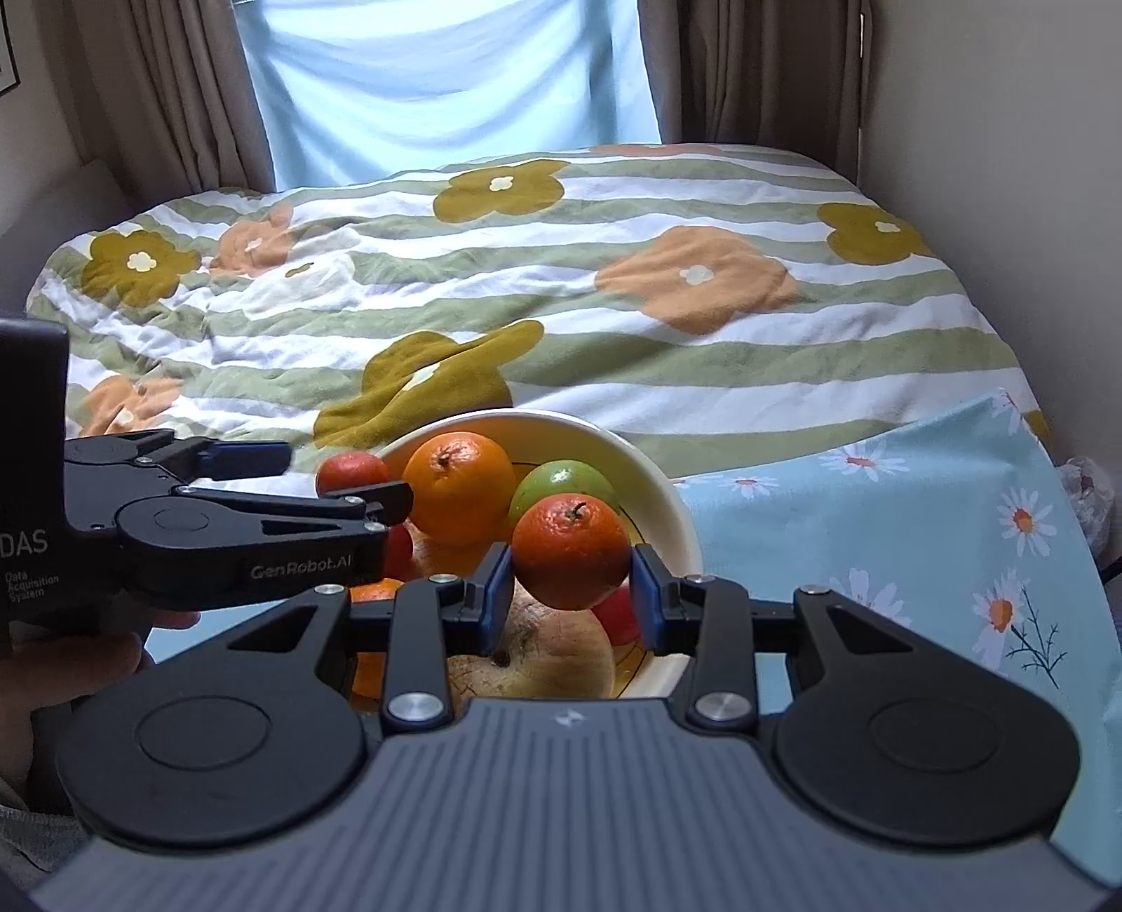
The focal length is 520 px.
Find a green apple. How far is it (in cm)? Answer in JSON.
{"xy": [566, 476], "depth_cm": 23.7}
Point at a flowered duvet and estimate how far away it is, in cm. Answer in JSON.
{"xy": [722, 305], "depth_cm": 66.3}
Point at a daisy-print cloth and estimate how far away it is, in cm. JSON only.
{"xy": [944, 524], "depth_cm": 25.0}
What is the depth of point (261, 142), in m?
1.165
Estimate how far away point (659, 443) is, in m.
0.542
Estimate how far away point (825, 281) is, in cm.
68.9
